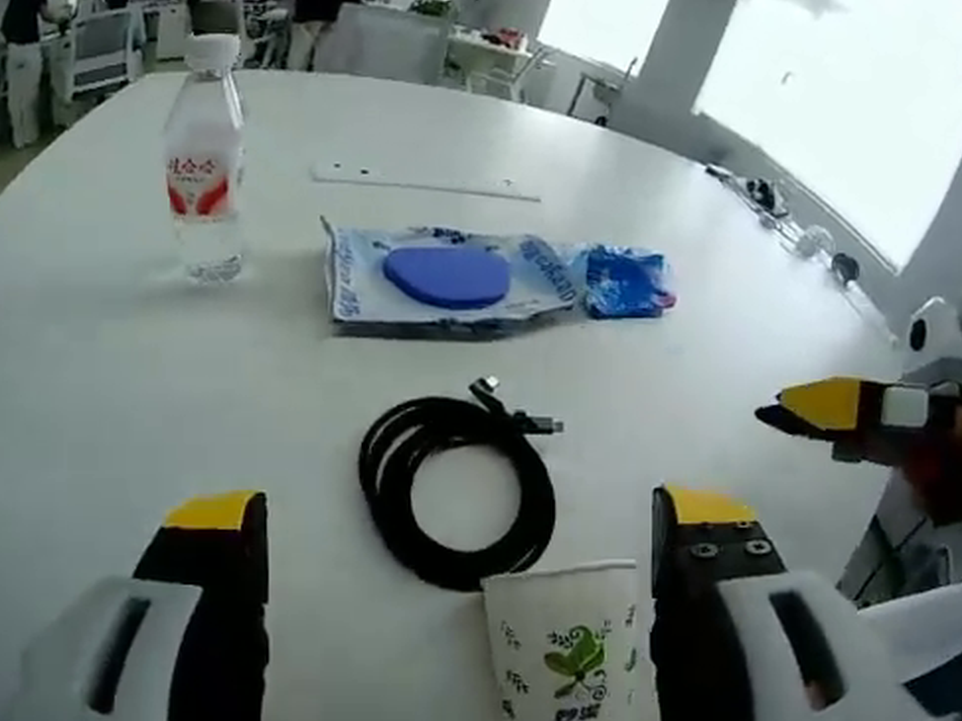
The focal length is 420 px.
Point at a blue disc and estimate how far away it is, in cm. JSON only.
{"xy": [449, 277], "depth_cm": 33.1}
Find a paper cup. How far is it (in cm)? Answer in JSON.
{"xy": [561, 627], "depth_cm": 11.9}
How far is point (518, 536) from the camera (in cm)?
19.2
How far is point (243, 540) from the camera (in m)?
0.076
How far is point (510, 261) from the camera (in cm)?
38.1
